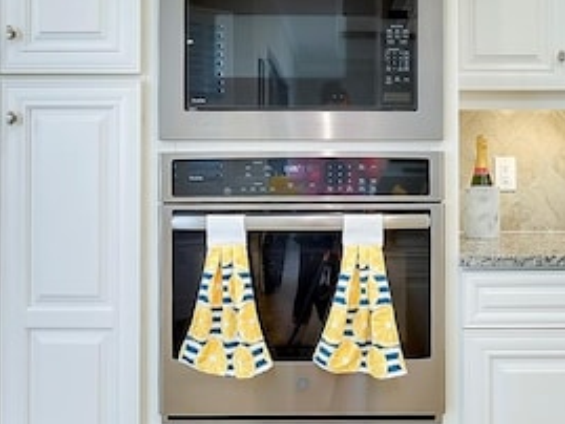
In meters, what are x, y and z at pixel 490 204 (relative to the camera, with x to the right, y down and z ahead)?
(0.67, -0.03, 2.24)

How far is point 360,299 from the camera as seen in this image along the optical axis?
183cm

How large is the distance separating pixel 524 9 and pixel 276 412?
1.38 metres

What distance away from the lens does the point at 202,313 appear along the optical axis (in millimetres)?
1872

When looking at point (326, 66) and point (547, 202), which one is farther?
point (547, 202)

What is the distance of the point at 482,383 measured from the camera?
1.88 metres

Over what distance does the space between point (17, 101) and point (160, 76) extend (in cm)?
38

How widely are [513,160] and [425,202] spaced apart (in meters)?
0.74

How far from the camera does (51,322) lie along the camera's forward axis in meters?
1.94

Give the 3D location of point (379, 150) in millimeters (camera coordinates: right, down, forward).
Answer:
(261, -167, 1862)

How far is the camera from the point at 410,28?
1.84 metres

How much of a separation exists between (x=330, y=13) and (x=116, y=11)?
57 centimetres

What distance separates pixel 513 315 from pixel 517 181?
2.37ft

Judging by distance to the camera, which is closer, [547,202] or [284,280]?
[284,280]

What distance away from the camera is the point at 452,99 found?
1.86 m

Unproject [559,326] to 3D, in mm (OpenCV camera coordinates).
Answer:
(742, 303, 1857)

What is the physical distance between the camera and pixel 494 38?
2.09 m

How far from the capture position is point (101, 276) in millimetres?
1925

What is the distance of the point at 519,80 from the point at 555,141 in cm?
44

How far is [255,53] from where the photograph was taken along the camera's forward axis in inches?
74.2
